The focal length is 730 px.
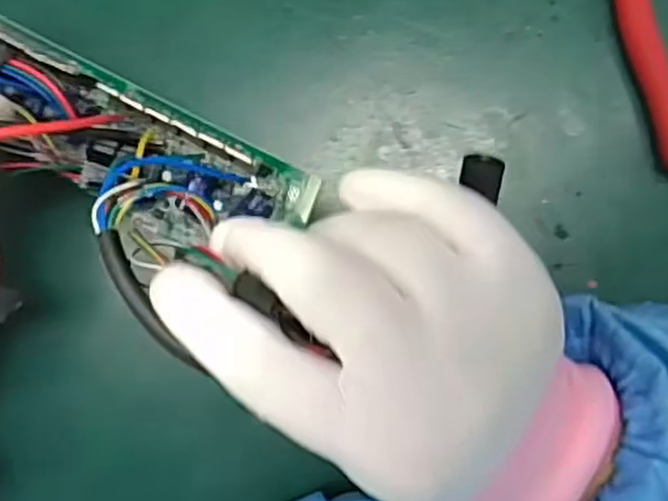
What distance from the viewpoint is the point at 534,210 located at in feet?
1.02

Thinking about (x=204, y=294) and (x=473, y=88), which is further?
(x=473, y=88)

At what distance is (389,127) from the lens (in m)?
0.31

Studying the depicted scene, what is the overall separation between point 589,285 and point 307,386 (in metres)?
0.17

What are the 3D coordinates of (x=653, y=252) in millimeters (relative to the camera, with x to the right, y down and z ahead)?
(137, 1, 305)

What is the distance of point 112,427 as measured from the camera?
0.31 m

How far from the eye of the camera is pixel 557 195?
308mm

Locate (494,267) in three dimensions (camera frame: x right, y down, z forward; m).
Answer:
(0.043, 0.004, 0.193)

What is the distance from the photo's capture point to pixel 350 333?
18.6cm

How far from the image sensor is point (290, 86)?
31.3cm

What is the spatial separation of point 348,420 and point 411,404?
1.6cm

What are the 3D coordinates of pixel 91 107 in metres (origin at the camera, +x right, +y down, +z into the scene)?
(-0.090, -0.054, 0.273)

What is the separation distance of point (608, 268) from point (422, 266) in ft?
0.50

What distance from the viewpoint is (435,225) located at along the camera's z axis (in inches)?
7.78

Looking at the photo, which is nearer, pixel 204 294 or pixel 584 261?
pixel 204 294

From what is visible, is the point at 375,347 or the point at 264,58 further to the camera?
the point at 264,58

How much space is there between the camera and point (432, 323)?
0.18 m

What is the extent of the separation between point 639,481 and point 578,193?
0.13 m

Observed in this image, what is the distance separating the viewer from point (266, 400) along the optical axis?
0.19 m

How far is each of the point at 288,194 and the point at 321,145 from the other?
7.0cm

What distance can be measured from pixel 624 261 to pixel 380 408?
0.555ft
